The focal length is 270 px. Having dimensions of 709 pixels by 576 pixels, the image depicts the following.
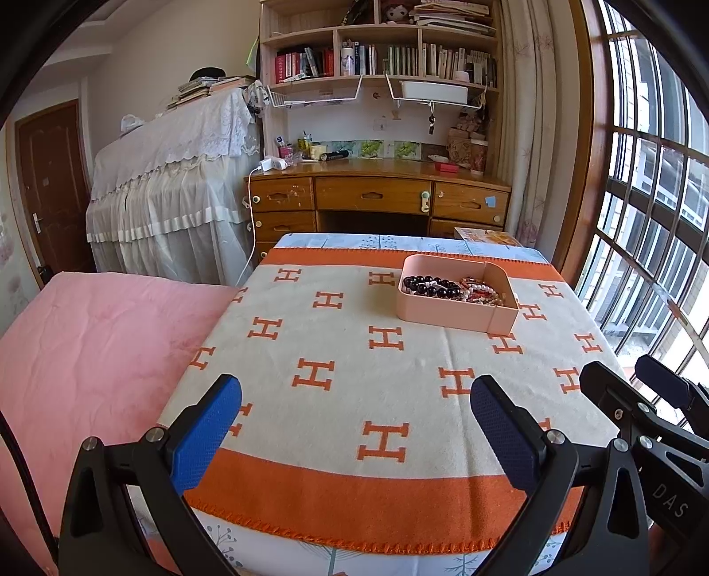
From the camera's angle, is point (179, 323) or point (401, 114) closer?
point (179, 323)

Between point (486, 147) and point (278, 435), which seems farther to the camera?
point (486, 147)

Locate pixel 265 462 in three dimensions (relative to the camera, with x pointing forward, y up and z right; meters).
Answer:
(0.225, -0.160, -0.086)

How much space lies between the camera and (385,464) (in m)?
0.22

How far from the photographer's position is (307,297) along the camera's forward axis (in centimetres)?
44.5

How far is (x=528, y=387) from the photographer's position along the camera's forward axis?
0.28 meters

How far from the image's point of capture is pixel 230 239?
122.6 centimetres

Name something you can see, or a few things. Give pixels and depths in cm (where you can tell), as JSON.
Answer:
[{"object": "wooden desk", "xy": [377, 195], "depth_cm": 106.9}, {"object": "pink bedspread", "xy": [89, 346]}, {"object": "black bead bracelet", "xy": [428, 286]}, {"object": "pink tray", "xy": [443, 317], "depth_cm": 36.9}, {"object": "bookshelf", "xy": [377, 53]}]

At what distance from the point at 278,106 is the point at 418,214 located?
887mm

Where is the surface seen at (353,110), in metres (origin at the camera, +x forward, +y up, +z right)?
(1.290, 1.084, 0.003)

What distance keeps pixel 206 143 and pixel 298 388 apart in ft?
4.37

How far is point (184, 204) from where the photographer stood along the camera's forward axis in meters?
1.11

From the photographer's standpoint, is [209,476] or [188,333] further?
[188,333]

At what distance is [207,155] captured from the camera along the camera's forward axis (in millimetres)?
1060

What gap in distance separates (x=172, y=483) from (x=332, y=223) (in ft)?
4.24

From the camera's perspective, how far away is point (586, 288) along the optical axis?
0.81 metres

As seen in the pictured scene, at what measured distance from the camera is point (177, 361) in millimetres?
496

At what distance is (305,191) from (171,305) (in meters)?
0.73
